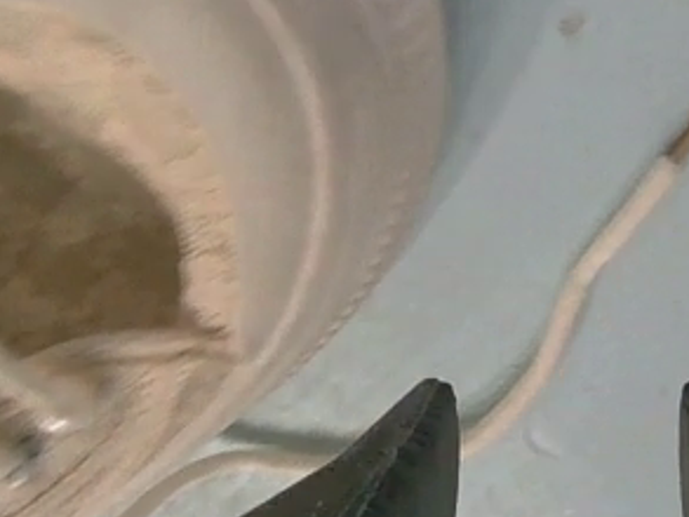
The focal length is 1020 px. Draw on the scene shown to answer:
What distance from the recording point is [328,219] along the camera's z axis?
0.537 feet

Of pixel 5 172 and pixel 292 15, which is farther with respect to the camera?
pixel 5 172

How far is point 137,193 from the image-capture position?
182 mm

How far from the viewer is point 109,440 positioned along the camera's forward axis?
0.190 meters

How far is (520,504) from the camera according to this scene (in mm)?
238

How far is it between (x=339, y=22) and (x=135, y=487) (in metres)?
0.100

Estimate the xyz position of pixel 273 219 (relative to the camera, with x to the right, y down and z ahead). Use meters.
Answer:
(-0.010, -0.006, 0.162)

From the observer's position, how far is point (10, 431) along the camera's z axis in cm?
18.5

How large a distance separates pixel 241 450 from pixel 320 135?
11.8cm

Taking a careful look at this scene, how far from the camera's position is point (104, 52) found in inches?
6.07

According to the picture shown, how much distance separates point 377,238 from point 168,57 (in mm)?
49

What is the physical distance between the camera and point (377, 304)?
22.2 centimetres

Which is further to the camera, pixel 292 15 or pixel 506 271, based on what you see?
pixel 506 271

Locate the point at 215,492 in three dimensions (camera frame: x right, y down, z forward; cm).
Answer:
(-3.0, 5.8, 26.0)

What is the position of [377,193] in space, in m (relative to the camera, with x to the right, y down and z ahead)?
(0.006, -0.011, 0.170)

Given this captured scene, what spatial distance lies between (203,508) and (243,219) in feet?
0.408

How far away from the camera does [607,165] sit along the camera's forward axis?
19.3 cm

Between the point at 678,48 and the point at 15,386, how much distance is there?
126 mm

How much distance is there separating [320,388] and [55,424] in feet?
0.236

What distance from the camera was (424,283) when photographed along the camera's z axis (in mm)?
216
